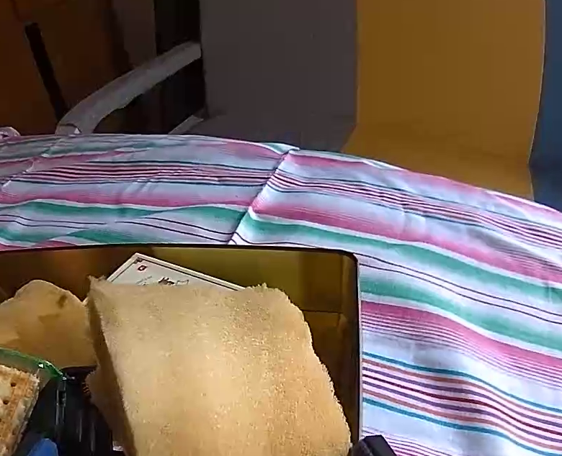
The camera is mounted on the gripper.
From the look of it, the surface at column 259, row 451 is 102 millimetres from the camera.
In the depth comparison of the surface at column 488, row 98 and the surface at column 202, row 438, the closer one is the surface at column 202, row 438.
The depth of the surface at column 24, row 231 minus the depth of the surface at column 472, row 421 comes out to 179 millimetres.
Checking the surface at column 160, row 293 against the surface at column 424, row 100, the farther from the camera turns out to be the surface at column 424, row 100.
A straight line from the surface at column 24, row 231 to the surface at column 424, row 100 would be 753 millimetres long.
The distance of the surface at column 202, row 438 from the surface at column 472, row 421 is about 173 millimetres.
